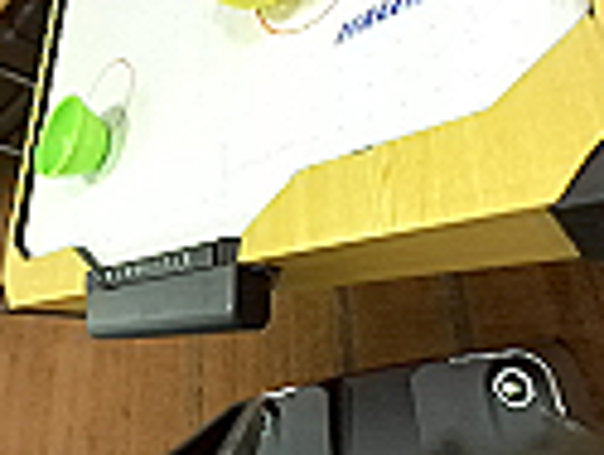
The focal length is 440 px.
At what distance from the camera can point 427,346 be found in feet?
3.341

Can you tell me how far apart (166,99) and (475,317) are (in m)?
0.786

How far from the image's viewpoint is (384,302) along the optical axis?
1.123 m

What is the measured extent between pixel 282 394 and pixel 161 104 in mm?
650

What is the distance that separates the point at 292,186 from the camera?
0.323 metres

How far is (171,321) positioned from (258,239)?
4.25 inches

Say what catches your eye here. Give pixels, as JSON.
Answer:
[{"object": "green bowl", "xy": [70, 137]}]

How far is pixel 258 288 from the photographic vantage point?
1.155 feet

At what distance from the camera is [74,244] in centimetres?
57.7

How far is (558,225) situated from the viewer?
22.2 centimetres

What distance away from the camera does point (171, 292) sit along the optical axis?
1.242ft

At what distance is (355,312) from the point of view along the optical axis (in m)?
1.175

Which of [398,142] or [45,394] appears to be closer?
[398,142]

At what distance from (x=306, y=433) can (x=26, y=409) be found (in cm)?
234.0

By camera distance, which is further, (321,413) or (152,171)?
(321,413)

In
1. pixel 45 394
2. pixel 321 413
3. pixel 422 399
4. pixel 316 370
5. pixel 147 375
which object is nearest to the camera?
pixel 422 399

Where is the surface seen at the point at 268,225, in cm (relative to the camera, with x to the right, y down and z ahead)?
(-2.5, -0.2, 33.2)

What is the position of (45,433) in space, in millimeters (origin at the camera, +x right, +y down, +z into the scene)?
(-1279, 1033, 2283)
